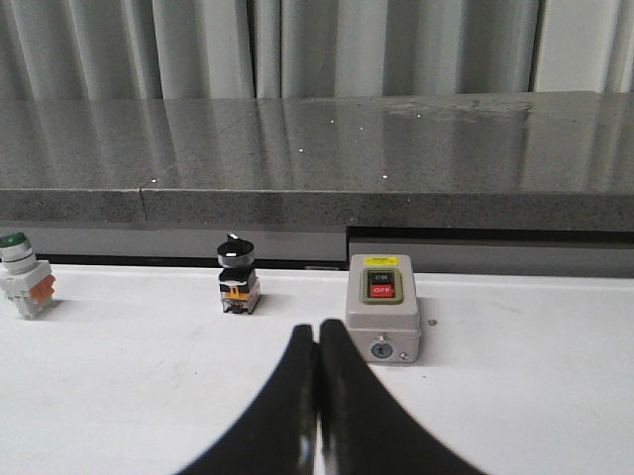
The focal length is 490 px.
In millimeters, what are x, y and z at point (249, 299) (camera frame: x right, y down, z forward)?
(-62, 70, 464)

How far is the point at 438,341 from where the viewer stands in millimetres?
420

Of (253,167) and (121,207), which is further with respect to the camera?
(253,167)

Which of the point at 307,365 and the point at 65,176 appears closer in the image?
the point at 307,365

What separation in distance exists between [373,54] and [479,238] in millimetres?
670

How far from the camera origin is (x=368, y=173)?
0.555 metres

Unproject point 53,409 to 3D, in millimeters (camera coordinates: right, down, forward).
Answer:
(-193, 136, 365)

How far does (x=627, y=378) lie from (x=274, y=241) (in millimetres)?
346

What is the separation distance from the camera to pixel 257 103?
1030 millimetres

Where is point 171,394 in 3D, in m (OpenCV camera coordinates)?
(-0.109, 0.129, 0.377)

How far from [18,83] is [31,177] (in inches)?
32.07

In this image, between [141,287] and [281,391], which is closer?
[281,391]

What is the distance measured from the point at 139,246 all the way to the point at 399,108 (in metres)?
0.559

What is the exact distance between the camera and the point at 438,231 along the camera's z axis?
20.20 inches

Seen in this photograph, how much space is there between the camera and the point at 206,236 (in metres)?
0.554

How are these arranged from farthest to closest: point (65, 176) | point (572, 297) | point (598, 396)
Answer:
point (65, 176) → point (572, 297) → point (598, 396)

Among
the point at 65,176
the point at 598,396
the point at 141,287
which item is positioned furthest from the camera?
the point at 65,176

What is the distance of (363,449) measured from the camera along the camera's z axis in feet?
0.214

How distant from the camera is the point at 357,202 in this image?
499 mm

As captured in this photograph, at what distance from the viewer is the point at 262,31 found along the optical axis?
1041mm

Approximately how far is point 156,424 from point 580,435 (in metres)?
0.289

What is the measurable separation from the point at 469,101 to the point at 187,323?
2.394 ft

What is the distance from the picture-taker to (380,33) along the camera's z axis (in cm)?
103.0
